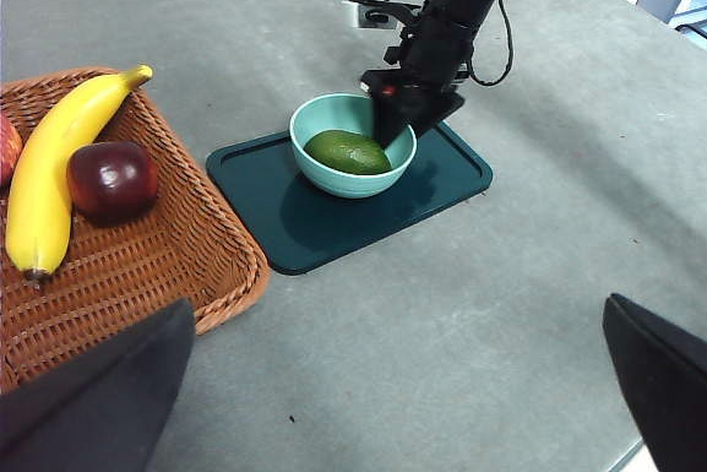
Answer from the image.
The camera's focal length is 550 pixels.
Input: gripper has to go right for the red apple at (113, 174)? Yes or no?
Output: No.
Input: how far is the avocado in front of gripper along the direction its pointing
Round it. Spell it out.
Output: Thirty-nine centimetres.
Input: Distance between end-effector fingertips and the banana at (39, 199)? Round it. Spell it out.
Output: Thirty-nine centimetres.
Input: Sighting down the gripper, is the bowl at (331, 110) within 4 centimetres of that line? Yes or no?
Output: No.
